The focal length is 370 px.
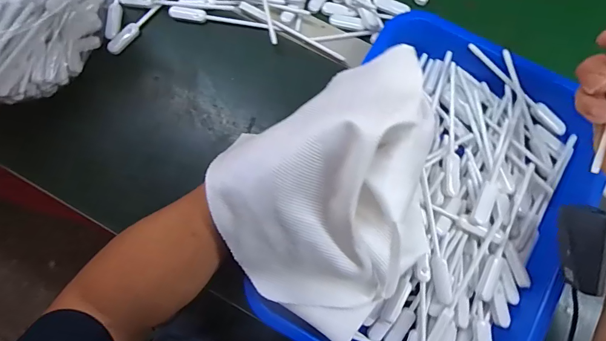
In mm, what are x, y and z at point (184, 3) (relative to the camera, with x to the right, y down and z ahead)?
(-146, -206, 441)

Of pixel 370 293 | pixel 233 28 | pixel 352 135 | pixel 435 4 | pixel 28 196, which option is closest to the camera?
pixel 352 135

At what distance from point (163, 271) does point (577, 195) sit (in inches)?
16.38

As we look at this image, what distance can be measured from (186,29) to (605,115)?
0.423 meters

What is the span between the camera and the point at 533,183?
0.412 metres

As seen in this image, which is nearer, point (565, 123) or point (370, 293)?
point (370, 293)

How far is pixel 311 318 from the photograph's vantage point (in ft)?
1.102

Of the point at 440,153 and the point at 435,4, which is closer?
the point at 440,153

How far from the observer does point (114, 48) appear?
427mm

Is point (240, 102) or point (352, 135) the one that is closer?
point (352, 135)

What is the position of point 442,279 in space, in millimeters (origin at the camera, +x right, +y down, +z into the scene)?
(133, 105, 374)

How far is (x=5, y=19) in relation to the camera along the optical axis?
328 mm

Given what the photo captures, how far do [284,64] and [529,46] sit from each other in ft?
1.153

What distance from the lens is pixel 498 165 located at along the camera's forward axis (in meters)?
0.395

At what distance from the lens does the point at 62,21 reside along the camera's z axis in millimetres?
370

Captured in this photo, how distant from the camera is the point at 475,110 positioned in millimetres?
415

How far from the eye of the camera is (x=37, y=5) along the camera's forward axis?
0.332 m

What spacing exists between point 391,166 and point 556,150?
0.246 meters

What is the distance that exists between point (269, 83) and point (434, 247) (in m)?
0.253

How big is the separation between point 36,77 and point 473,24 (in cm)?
56.4

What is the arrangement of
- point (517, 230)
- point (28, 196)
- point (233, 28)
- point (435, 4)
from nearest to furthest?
point (517, 230)
point (233, 28)
point (435, 4)
point (28, 196)

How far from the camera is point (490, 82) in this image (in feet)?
1.415

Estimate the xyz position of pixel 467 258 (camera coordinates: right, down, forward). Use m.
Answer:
(0.163, 0.088, 0.391)
